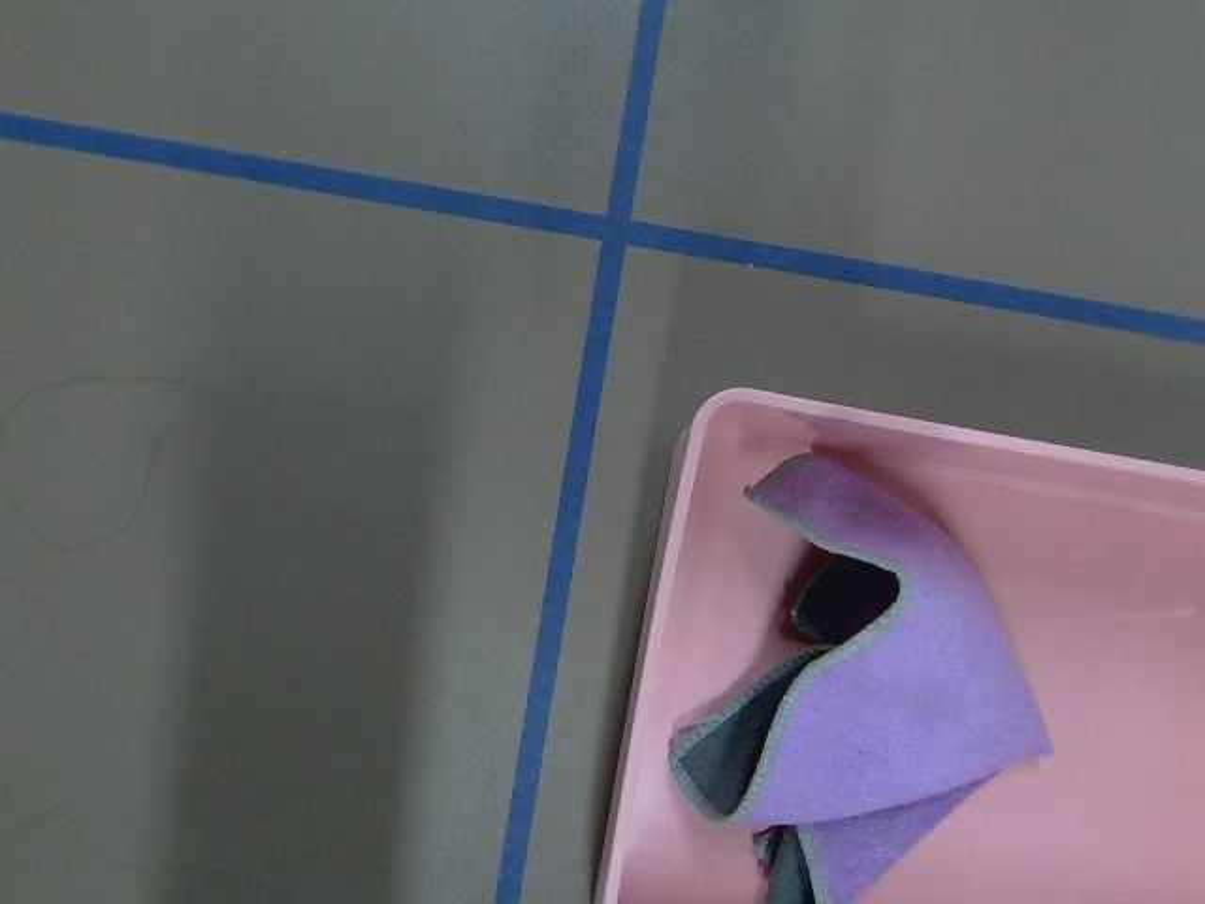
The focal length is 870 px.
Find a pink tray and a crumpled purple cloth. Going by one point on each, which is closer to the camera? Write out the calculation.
Pink tray: at (650, 660), depth ≈ 26.9 cm
Crumpled purple cloth: at (904, 680), depth ≈ 30.9 cm
Compare the depths: 26.9 < 30.9
Closer to the camera: pink tray
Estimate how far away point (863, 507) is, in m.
0.32
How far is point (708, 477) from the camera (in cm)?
36.0
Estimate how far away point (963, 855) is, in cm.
36.9
